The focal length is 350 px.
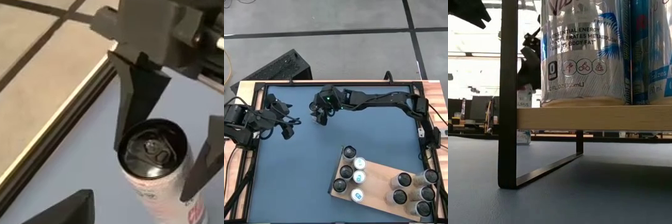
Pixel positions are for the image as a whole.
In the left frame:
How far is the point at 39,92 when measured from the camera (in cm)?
190.6

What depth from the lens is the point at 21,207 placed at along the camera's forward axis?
0.452 metres

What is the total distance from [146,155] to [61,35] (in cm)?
199.1

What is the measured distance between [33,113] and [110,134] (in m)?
1.374

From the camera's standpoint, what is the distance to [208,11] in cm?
17.4

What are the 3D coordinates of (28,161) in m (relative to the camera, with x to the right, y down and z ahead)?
(-0.112, 0.069, 0.484)

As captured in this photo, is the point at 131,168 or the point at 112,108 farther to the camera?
the point at 112,108

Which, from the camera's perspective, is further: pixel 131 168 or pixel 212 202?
pixel 212 202

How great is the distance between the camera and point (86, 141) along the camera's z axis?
0.493 m

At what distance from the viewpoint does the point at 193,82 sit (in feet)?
1.641

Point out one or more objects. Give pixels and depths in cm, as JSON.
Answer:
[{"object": "white can", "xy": [165, 180], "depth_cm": 25.7}]

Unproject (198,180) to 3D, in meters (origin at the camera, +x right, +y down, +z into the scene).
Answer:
(0.062, 0.049, 0.238)

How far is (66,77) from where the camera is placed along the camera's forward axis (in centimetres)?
191.3

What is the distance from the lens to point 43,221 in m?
0.081

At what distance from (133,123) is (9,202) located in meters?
0.259

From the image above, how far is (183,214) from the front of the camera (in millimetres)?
301

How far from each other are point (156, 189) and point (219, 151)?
63mm

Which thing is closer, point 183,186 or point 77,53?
point 183,186
